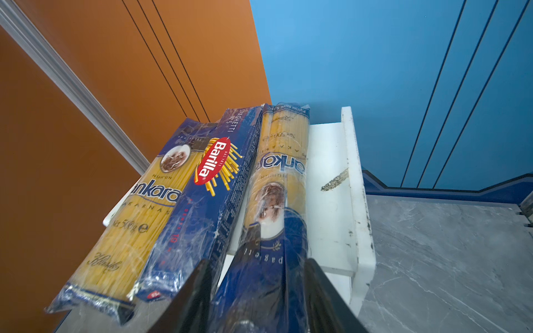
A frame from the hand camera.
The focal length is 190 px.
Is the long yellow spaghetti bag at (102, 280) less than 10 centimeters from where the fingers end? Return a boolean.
false
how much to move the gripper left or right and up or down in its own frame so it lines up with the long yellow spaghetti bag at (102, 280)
left: 14.5 centimeters, then down: 7.7 centimeters
